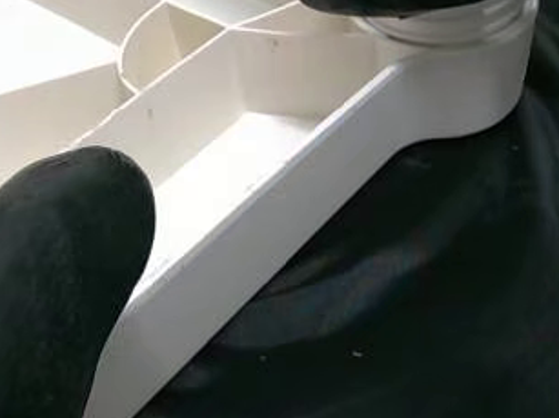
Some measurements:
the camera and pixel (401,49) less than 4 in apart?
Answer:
No
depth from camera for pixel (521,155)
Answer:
Maybe 24.1 cm.
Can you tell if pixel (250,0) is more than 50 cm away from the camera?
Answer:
No
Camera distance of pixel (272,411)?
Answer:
About 19.3 cm from the camera.
